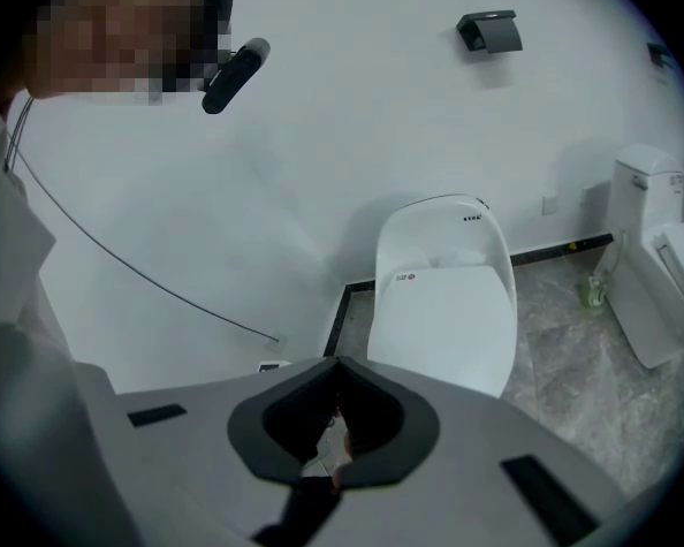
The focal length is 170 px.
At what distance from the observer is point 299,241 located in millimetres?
973

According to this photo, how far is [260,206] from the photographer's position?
0.775 metres

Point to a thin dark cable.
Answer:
[143, 275]

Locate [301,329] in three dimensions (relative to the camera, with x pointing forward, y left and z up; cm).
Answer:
(85.8, 20.9, -29.1)

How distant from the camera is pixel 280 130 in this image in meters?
0.596

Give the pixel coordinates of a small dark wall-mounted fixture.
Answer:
(487, 31)

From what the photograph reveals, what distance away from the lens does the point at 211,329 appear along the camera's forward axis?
1.657 feet

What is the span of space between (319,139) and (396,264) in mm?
588

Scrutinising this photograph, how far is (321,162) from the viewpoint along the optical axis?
0.681 metres

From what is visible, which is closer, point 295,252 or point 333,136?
point 333,136

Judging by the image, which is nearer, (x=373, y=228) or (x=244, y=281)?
(x=244, y=281)

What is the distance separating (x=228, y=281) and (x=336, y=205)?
1.952 ft

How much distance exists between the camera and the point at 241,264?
652 millimetres

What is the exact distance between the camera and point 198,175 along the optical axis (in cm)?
52.0

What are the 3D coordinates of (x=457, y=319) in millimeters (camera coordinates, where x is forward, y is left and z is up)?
(382, -288, -115)

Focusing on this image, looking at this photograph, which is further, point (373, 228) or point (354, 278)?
point (354, 278)

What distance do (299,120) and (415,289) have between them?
773 mm

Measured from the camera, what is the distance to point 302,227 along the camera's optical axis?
0.971 meters

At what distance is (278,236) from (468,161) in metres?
0.904
